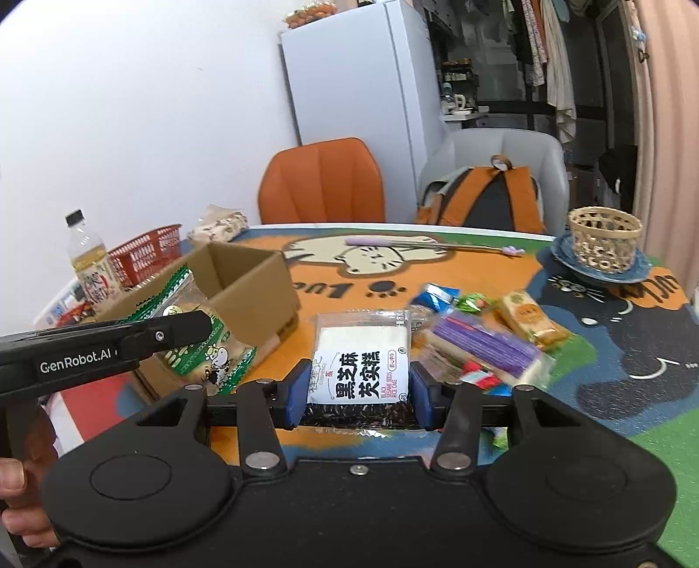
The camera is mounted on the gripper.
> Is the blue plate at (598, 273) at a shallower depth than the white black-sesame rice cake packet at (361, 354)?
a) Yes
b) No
b
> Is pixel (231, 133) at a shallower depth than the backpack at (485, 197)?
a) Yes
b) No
b
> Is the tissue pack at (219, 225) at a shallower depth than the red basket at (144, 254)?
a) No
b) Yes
a
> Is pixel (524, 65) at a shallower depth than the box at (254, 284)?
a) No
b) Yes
a
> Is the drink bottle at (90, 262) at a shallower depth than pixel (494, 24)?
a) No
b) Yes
b
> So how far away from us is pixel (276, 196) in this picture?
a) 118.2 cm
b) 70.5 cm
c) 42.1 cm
a
